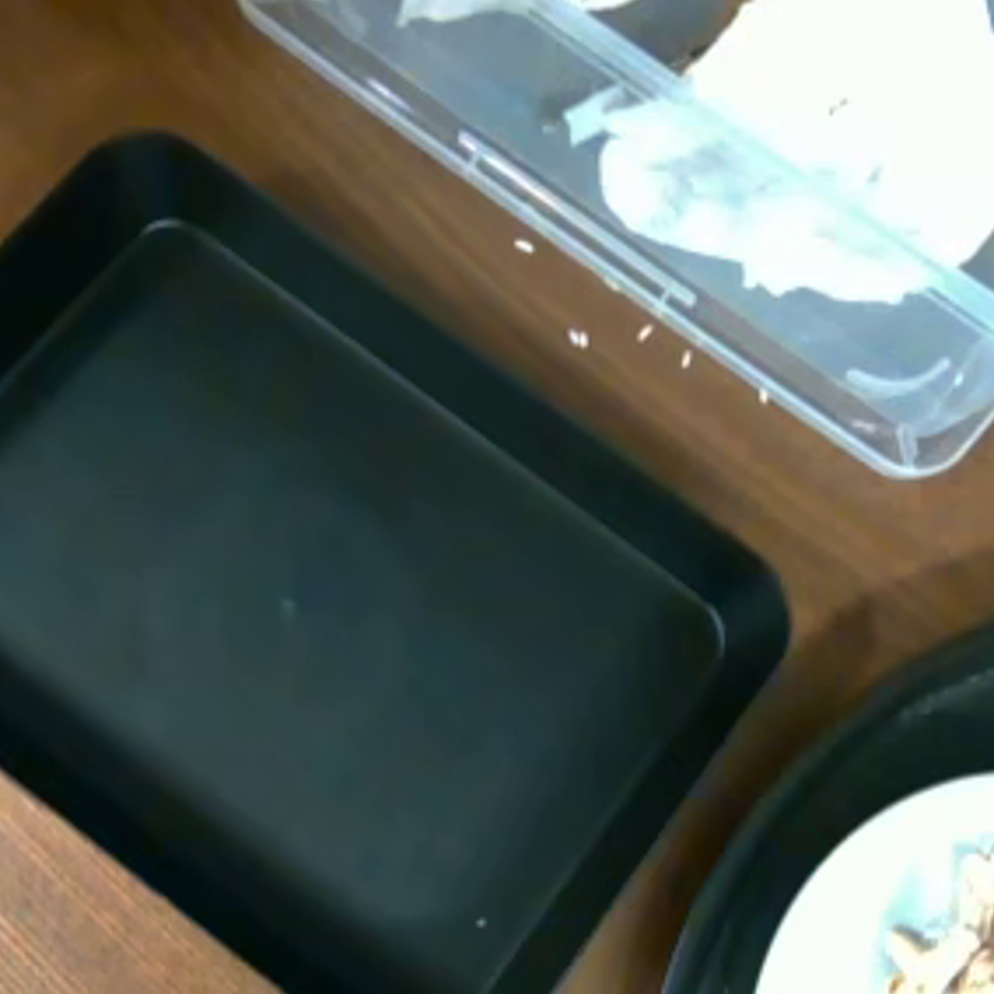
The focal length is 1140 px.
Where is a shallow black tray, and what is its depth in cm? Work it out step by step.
Position in the image: (264, 575)
Endpoints: (92, 835), (454, 340)
Span in the image = sqrt((454 - 92)**2 + (835 - 340)**2) = 613 px
Physical span ~ 19.7 cm
Depth = focal length * physical span / span in the image = 1140 * 19.7 / 613 = 36.6 cm
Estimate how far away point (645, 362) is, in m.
0.408
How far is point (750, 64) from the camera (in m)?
0.394
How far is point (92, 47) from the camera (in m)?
0.418
